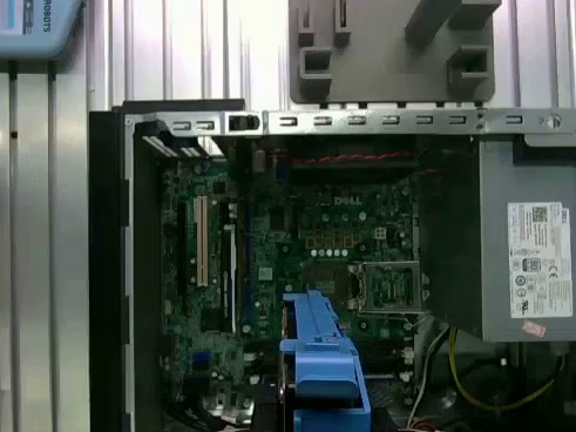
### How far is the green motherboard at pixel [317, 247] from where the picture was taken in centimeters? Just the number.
45.1

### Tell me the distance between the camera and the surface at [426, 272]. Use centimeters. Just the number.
43.1

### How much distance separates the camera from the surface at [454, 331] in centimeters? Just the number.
42.9

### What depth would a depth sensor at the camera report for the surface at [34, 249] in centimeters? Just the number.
47.1

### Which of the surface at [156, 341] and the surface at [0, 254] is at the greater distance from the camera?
surface at [0, 254]

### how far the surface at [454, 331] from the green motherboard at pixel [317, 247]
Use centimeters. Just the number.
15.0

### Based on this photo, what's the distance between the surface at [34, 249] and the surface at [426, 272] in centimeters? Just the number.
38.9

